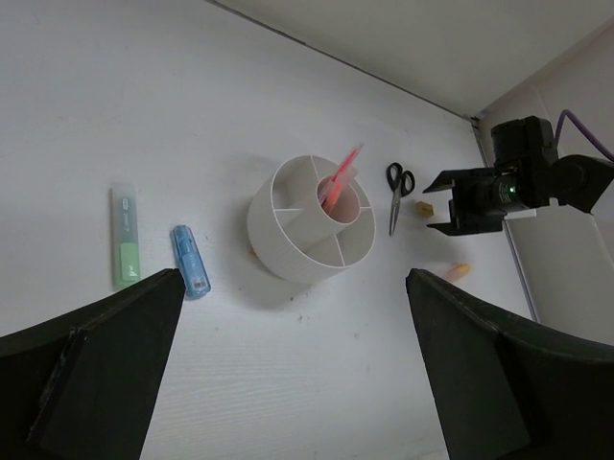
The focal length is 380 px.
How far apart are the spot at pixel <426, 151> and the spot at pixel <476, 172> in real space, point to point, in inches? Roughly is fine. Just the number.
8
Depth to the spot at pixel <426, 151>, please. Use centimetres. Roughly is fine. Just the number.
79
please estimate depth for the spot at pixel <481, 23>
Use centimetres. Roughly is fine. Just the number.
72
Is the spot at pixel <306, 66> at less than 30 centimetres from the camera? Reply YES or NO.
NO
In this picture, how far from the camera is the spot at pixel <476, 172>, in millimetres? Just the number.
597
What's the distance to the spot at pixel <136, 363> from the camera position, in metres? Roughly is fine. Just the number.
0.11
